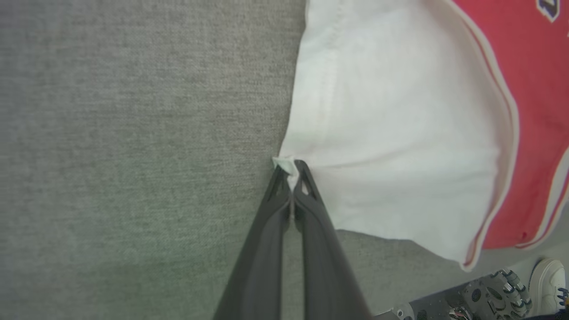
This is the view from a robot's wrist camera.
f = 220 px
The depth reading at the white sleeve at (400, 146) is 0.11 meters.
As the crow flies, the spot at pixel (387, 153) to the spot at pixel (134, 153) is 0.11 meters.
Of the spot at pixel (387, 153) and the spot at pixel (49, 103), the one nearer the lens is the spot at pixel (49, 103).
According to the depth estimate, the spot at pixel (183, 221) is 0.09 meters from the camera.
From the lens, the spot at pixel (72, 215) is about 0.08 meters away.
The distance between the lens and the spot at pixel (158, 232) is 0.09 meters.
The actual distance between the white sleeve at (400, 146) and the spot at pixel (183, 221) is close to 0.11 meters.
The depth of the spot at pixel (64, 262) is 0.08 meters.
